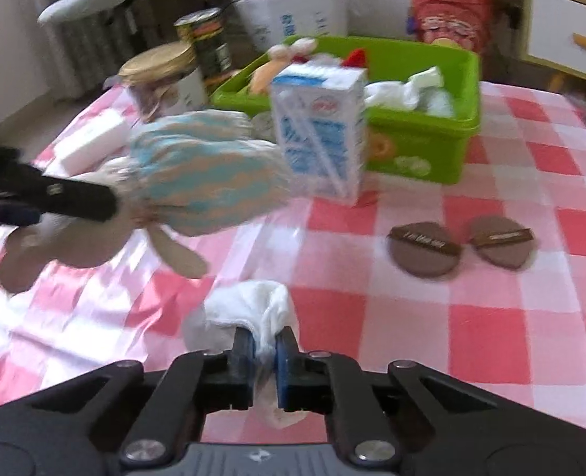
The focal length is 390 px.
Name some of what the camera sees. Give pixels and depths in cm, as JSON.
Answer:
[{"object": "white cloth", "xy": [251, 310], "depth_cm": 13.1}, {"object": "green bin", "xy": [425, 124], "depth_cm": 28.5}]

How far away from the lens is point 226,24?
1.34 metres

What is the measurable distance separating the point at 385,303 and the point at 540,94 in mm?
425

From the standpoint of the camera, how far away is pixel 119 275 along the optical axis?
0.957 feet

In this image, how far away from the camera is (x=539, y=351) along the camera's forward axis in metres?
0.20

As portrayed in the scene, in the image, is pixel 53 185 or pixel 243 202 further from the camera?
pixel 243 202

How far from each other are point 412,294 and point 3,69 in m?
1.88

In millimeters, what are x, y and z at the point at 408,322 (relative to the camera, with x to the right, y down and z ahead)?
(72, 52, 234)

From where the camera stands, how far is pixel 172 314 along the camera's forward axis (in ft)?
0.85

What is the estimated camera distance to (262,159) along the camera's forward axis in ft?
0.64

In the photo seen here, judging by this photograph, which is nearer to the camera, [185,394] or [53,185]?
[185,394]

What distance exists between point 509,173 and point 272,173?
0.25 meters

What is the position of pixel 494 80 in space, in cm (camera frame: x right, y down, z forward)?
(65.8, -50.2, 107.5)

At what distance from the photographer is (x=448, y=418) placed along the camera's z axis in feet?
0.21

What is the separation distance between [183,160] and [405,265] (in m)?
0.16

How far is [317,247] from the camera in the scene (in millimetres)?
288

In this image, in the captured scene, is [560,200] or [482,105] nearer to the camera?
[560,200]

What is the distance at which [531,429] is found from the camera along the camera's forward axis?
0.06 meters
